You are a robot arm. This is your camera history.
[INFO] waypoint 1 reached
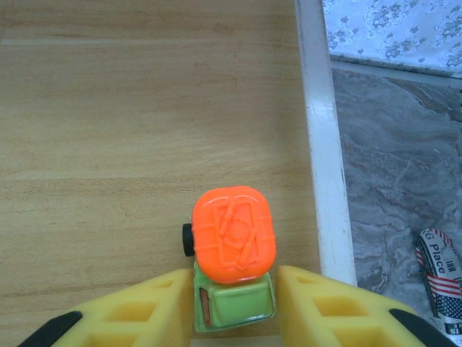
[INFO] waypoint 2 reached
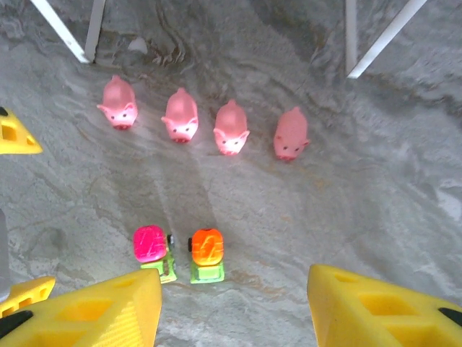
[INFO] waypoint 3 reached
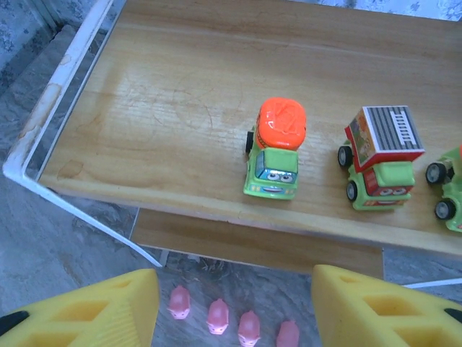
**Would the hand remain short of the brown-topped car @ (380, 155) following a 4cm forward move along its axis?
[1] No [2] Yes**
[2]

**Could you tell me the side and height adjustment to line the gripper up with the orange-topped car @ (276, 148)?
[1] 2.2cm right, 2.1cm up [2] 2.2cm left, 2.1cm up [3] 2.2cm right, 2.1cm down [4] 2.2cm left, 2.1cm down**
[1]

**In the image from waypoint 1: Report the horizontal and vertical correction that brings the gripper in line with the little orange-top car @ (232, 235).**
0.1cm left, 2.0cm up

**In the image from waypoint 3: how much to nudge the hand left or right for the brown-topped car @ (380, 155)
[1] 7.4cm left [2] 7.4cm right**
[2]

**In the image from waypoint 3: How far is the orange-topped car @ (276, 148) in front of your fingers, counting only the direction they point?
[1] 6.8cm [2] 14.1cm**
[1]

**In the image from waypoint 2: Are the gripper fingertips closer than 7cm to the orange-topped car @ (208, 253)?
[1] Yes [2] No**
[2]

